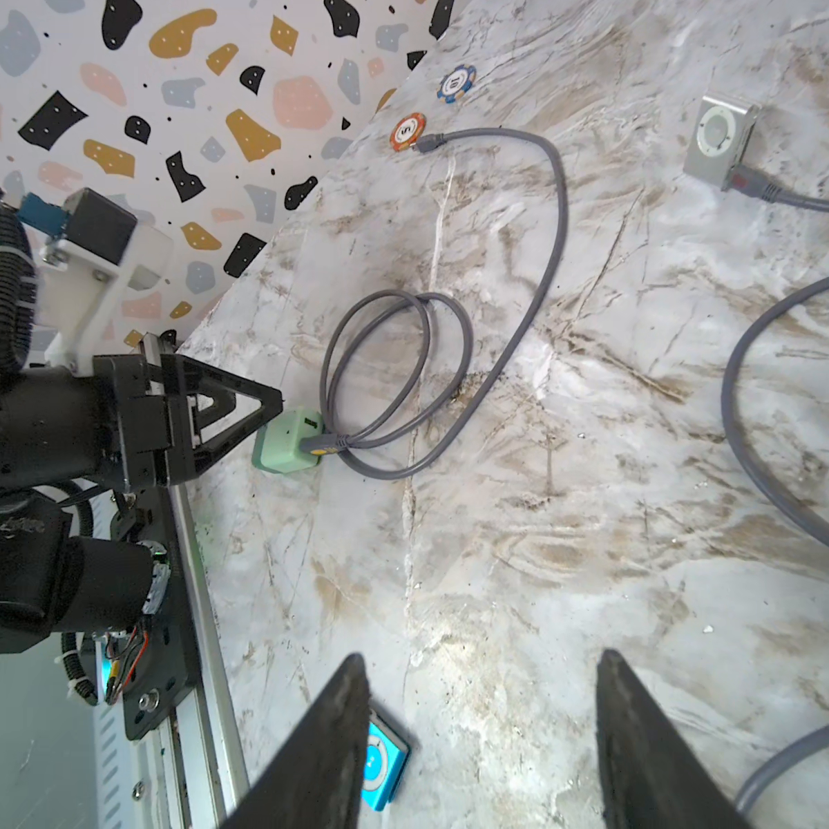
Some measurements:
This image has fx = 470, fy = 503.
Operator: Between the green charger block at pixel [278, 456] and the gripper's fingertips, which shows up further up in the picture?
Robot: the green charger block at pixel [278, 456]
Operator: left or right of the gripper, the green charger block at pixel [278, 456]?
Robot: left
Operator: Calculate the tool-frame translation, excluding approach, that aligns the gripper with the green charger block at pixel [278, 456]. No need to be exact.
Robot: left 0.15 m / down 0.09 m
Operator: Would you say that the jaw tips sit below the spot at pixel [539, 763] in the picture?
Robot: no
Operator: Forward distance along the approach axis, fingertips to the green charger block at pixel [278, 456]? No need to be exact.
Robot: approximately 0.22 m
